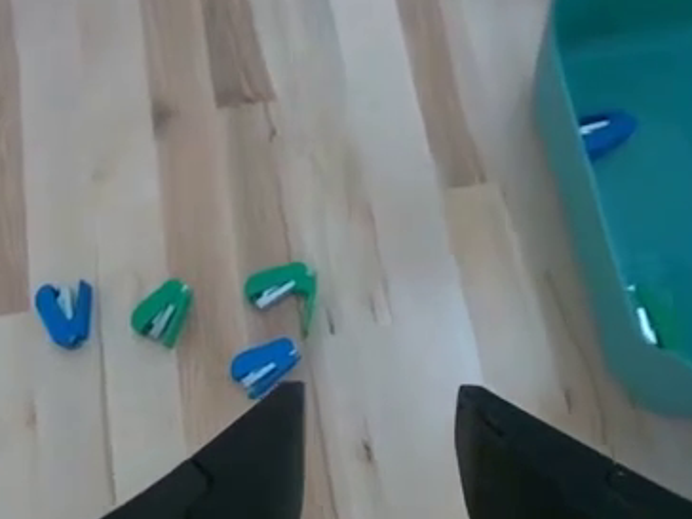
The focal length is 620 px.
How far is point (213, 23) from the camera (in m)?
0.423
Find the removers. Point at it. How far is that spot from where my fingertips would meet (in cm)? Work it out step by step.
Where the fingertips would meet: pixel (384, 408), depth ≈ 10.9 cm
Removers: pixel (267, 362), depth ≈ 34.8 cm
Ahead = object depth - fingertip depth = 34.8 - 10.9 = 23.9 cm
Right of the fingertips ≈ -4.3 cm
Down from the fingertips ≈ 1.5 cm
Total distance = √(ahead² + right² + down²) = √(23.9² + (-4.3)² + 1.5²) = 24.3 cm
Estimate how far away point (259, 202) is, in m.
0.389
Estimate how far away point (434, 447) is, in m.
0.348
